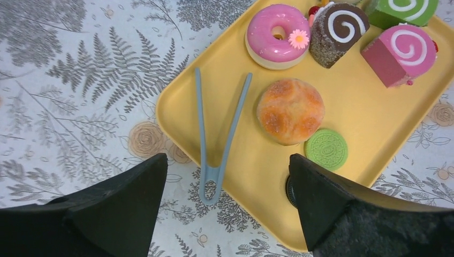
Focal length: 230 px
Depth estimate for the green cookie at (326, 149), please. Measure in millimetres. 237 millimetres
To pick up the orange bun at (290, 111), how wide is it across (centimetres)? 6.3 centimetres
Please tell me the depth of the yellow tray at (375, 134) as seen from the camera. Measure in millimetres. 249 millimetres
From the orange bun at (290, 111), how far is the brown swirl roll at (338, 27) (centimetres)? 10.4 centimetres
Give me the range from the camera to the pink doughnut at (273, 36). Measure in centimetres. 23.4 centimetres
